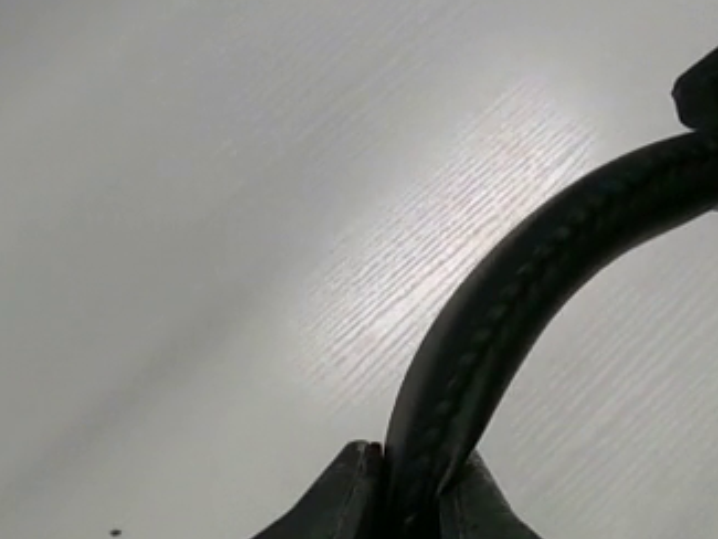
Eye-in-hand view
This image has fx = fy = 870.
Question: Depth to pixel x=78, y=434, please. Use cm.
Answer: 41.9 centimetres

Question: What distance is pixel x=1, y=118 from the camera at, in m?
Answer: 0.477 metres

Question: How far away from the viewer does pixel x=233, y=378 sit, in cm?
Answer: 42.0 centimetres

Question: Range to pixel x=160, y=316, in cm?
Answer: 43.4 centimetres

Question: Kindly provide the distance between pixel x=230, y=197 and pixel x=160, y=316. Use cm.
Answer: 7.0 centimetres

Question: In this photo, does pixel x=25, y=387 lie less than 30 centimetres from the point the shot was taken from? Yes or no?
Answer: no

